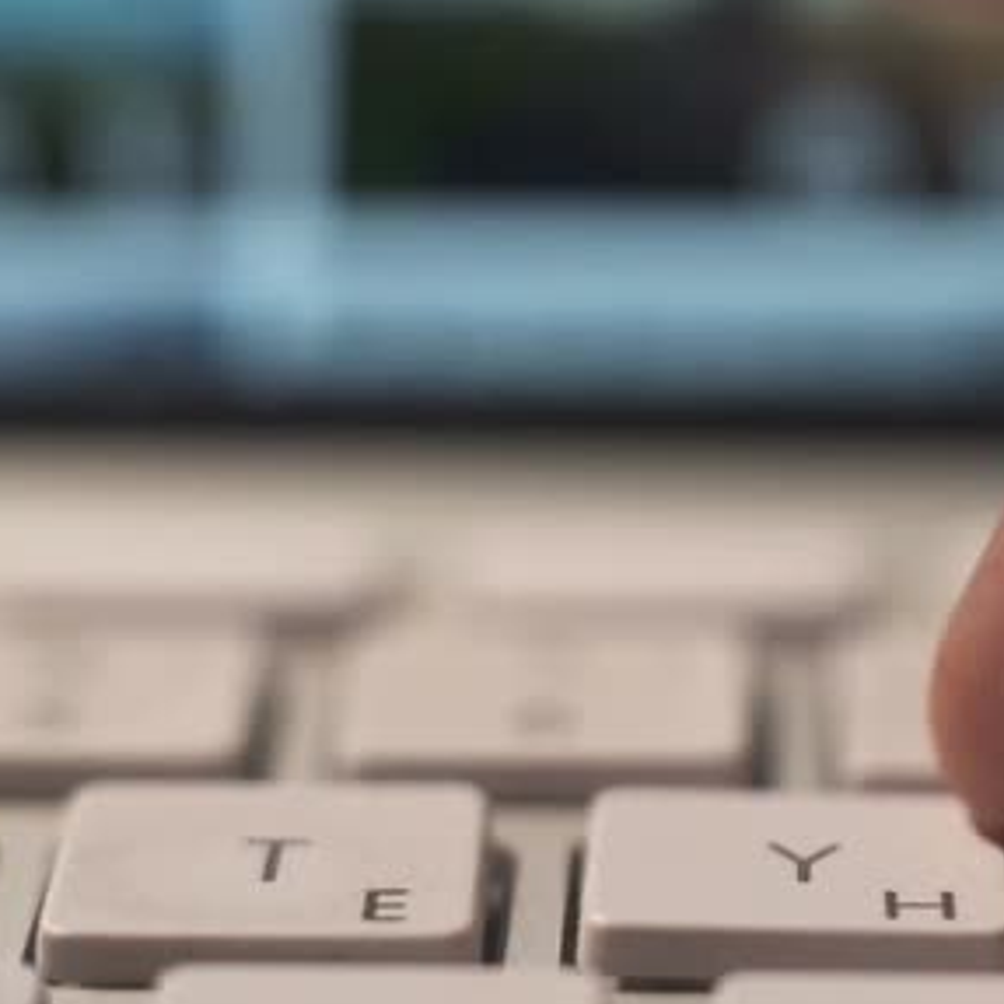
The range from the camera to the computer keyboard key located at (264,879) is 13 centimetres.
